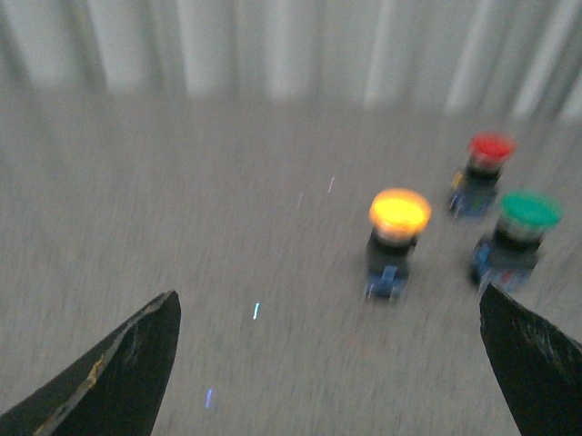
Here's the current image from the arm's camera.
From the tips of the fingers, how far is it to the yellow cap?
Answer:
roughly 15.2 cm
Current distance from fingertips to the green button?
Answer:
roughly 21.3 cm
